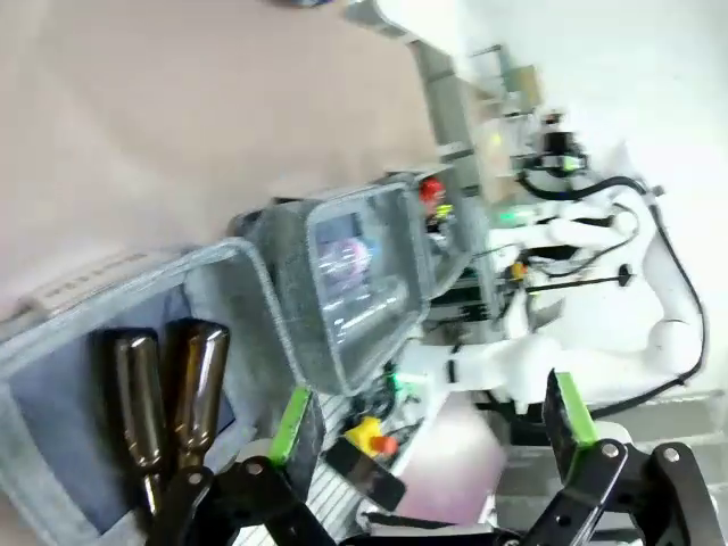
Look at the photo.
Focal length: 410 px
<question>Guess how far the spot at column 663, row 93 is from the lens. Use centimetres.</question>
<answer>About 252.2cm.</answer>
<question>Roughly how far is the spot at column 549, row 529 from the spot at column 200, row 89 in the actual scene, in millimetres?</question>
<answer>Around 504mm, point to point.</answer>
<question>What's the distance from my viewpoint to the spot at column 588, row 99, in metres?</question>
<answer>I'd estimate 2.927m.</answer>
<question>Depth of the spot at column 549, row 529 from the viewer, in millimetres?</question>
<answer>About 68mm.</answer>
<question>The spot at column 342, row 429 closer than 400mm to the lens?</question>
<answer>no</answer>
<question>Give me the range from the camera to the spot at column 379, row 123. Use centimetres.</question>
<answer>Close to 79.0cm.</answer>
